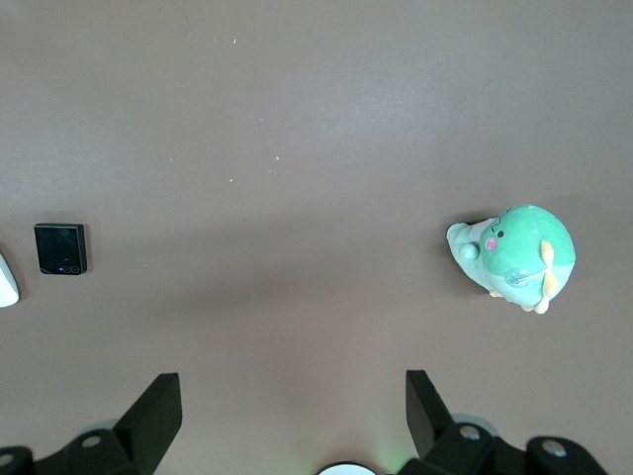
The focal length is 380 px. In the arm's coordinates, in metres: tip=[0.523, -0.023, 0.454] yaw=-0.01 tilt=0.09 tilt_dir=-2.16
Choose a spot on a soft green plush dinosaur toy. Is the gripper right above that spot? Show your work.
Soft green plush dinosaur toy: at (517, 252)
Going straight down, the gripper lands at: (323, 221)
Offset right in the picture: about 0.230 m
Offset up in the picture: about -0.014 m
Picture right, in the arm's axes = (cos(yaw), sin(yaw)) = (cos(-0.01), sin(-0.01)) = (1.000, -0.010)
Picture up, in the arm's axes = (-sin(yaw), cos(yaw)) = (0.010, 1.000)
Move = offset right * picture right + offset up * picture up = 0.230 * (1.000, -0.010) + (-0.014) * (0.010, 1.000) = (0.230, -0.016) m
New position = tip + move = (0.523, -0.023) + (0.230, -0.016) = (0.753, -0.039) m
Length of the move = sqrt(0.230^2 + (-0.016)^2) = 0.231 m
Lined up (within 0.02 m)? 0.231 >= 0.02, so no
